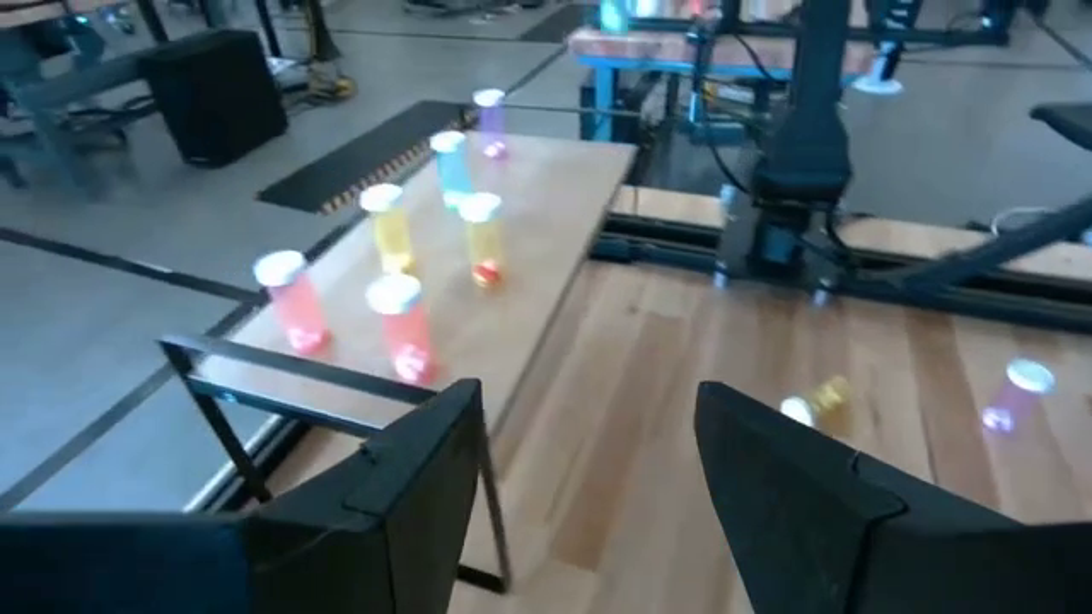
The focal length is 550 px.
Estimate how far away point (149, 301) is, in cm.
201.7
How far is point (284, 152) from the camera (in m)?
3.06
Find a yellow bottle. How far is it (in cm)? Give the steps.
Pixel: (480, 207)
Opposite edges: (479, 193), (482, 285)
Size in the image = sqrt((482 - 479)^2 + (285 - 193)^2) = 92 px
Real size ≈ 6.4 cm
Depth = focal length * real size / size in the image = 550 * 6.4 / 92 = 38.3 cm
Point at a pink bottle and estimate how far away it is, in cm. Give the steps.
Pixel: (282, 265)
Opposite edges: (273, 253), (319, 346)
Size in the image = sqrt((319 - 273)^2 + (346 - 253)^2) = 104 px
Real size ≈ 6.4 cm
Depth = focal length * real size / size in the image = 550 * 6.4 / 104 = 33.8 cm
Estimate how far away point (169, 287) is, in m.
2.08
